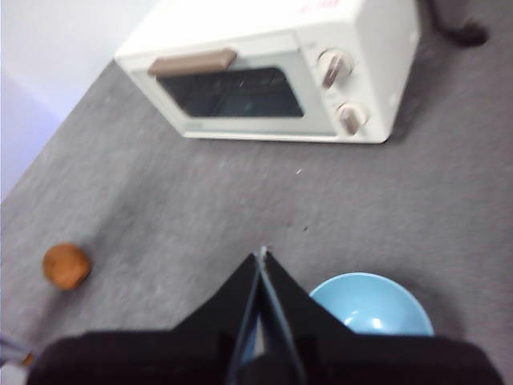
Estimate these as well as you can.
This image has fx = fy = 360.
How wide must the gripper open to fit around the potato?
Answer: roughly 7.3 centimetres
